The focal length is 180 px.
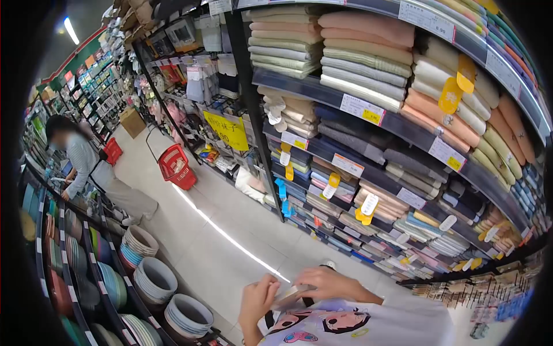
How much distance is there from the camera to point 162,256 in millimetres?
1204

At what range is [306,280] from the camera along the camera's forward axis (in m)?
0.33

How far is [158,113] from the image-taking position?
1.34m

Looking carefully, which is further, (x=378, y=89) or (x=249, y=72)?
(x=249, y=72)

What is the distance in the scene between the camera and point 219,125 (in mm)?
872

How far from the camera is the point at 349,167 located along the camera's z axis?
495 millimetres

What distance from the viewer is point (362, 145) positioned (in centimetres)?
41.6

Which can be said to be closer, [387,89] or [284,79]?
[387,89]

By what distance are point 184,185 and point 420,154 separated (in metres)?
1.89

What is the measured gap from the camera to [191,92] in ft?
2.30

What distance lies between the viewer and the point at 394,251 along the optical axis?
0.74 metres

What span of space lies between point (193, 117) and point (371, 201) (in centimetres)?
150.0

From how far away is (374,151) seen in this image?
0.41m

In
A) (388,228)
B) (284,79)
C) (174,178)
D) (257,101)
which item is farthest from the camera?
(174,178)

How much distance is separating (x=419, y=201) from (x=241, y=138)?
0.81 meters

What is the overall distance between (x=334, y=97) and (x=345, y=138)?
0.397 feet

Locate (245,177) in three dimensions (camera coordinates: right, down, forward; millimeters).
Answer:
(-343, 16, 1393)

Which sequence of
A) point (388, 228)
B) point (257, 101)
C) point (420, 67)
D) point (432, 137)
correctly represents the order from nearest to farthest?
point (420, 67) < point (432, 137) < point (257, 101) < point (388, 228)

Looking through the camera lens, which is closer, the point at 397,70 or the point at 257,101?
the point at 397,70

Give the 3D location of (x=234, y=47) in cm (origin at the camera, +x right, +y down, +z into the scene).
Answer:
(-14.1, -33.6, 36.1)

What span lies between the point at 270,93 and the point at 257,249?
2.03 meters

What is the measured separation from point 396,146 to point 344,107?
6.28 inches

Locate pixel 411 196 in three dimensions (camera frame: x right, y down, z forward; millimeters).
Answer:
(355, 60, 420)
